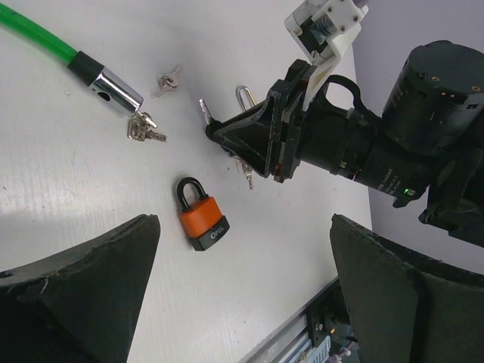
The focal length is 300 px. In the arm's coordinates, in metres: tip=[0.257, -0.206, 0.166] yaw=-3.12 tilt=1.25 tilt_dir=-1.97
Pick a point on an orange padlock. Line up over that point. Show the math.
Orange padlock: at (206, 226)
Going straight down, the gripper lands at: (104, 224)
Error right in the picture: about 0.093 m
Error up in the picture: about 0.001 m
Picture right, in the arm's axes = (cos(yaw), sin(yaw)) = (cos(-3.12), sin(-3.12)) = (-1.000, -0.022)
Picture up, in the arm's axes = (-sin(yaw), cos(yaw)) = (0.022, -1.000)
Move = error right * picture right + error up * picture up = 0.093 * (-1.000, -0.022) + 0.001 * (0.022, -1.000) = (-0.093, -0.003) m
Target = tip + move = (0.257, -0.206) + (-0.093, -0.003) = (0.164, -0.209) m
Distance to move = sqrt((-0.093)^2 + (-0.003)^2) = 0.093 m
Lined up before moving (within 0.02 m)? 0.093 >= 0.02, so no
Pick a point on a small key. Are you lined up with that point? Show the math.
Small key: at (169, 82)
Going straight down, the gripper lands at: (104, 224)
Error right in the picture: about 0.048 m
Error up in the picture: about 0.142 m
Picture right, in the arm's axes = (cos(yaw), sin(yaw)) = (cos(-3.12), sin(-3.12)) = (-1.000, -0.022)
Picture up, in the arm's axes = (-sin(yaw), cos(yaw)) = (0.022, -1.000)
Move = error right * picture right + error up * picture up = 0.048 * (-1.000, -0.022) + 0.142 * (0.022, -1.000) = (-0.045, -0.143) m
Target = tip + move = (0.257, -0.206) + (-0.045, -0.143) = (0.212, -0.349) m
Distance to move = sqrt((-0.045)^2 + (-0.143)^2) = 0.150 m
Lined up (within 0.02 m)? 0.150 >= 0.02, so no
